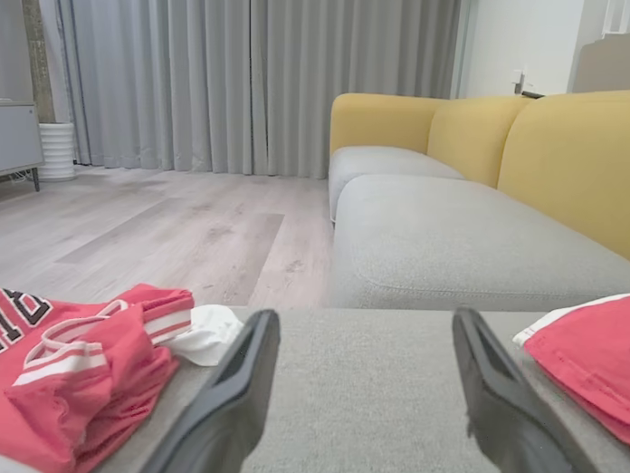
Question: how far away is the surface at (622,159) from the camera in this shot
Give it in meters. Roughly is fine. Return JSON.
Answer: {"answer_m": 0.94}

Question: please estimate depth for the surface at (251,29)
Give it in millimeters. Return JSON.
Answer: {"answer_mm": 3547}

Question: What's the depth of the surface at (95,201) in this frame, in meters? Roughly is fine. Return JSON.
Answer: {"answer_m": 2.60}

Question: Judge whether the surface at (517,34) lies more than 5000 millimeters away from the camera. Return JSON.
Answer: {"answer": false}

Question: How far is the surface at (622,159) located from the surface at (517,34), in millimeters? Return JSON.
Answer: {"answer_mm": 1672}

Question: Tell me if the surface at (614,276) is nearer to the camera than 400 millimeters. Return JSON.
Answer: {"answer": false}

